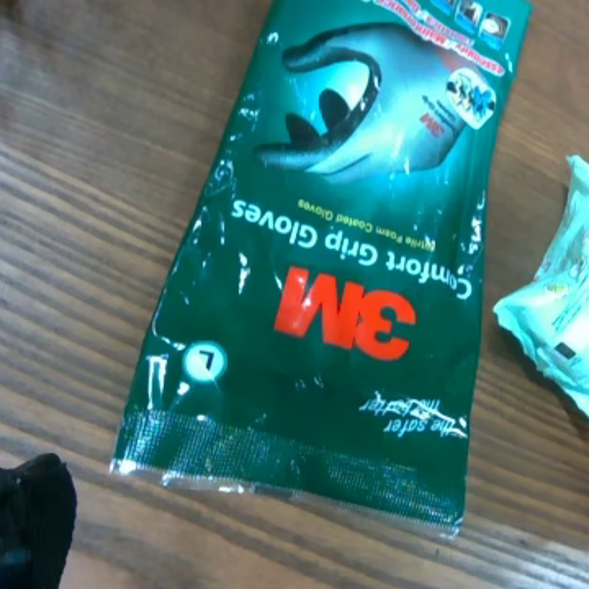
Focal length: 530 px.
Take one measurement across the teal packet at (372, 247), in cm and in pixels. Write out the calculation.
Physical size ≈ 12.9 cm
Opposite edges: (195, 216), (483, 267)
Size in pixels = √((483 - 195)² + (267 - 216)²) = 292 px
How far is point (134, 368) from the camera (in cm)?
20.3
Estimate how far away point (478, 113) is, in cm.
27.4
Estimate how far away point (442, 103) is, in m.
0.266
